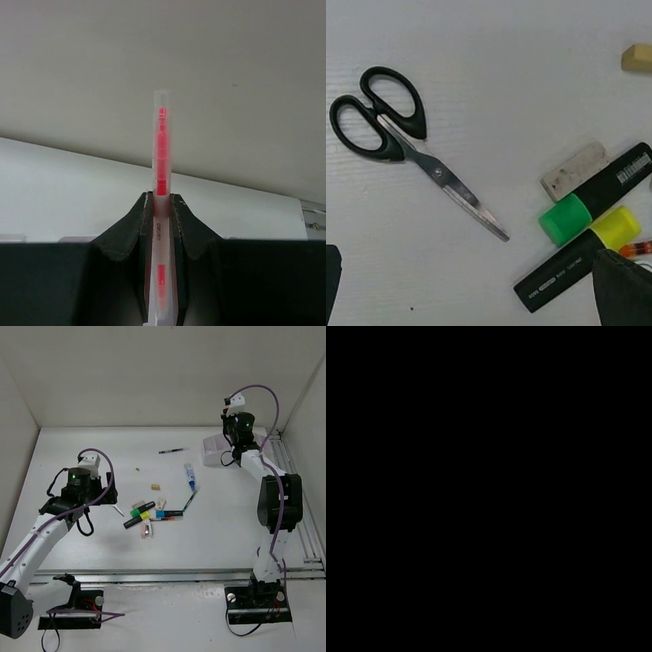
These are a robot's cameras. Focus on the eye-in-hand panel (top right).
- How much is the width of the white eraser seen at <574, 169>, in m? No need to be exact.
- 0.02 m
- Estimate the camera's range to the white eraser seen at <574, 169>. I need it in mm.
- 311 mm
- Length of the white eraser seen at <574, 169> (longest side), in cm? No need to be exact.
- 6 cm
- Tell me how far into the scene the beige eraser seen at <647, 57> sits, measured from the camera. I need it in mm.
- 313 mm
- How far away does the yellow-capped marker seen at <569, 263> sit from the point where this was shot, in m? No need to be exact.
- 0.30 m
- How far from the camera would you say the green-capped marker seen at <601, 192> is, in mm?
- 310 mm
